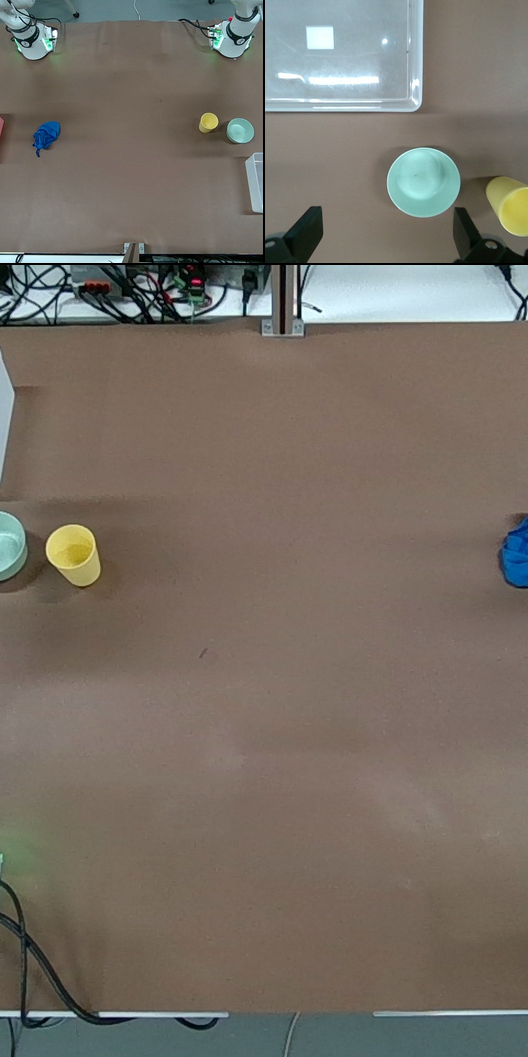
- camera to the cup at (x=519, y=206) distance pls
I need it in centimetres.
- about 37.6 cm
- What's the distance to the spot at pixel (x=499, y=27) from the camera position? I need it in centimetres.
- about 37.3 cm
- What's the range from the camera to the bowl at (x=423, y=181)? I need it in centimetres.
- about 41.4 cm
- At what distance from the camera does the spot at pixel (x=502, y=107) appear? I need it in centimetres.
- about 39.0 cm
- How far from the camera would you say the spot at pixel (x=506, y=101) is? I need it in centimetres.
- about 38.9 cm
